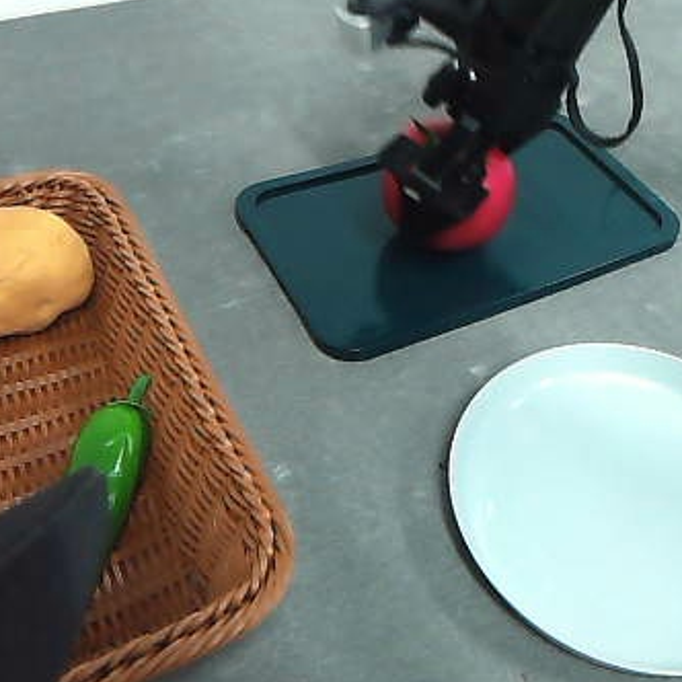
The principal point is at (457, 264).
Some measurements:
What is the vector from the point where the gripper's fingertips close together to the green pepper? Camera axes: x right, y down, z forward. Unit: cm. (-15.4, 5.3, 29.0)
